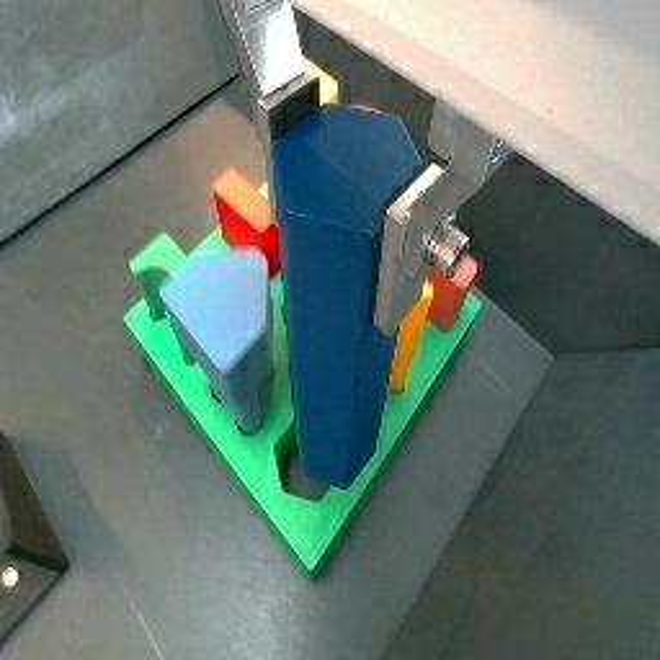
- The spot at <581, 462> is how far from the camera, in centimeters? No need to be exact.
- About 30 cm.
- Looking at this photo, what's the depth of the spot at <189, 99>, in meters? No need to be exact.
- About 0.54 m.
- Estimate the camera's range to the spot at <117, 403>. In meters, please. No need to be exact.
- About 0.38 m.
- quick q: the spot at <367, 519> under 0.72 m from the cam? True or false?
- True.
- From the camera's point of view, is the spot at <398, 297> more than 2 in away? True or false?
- True.
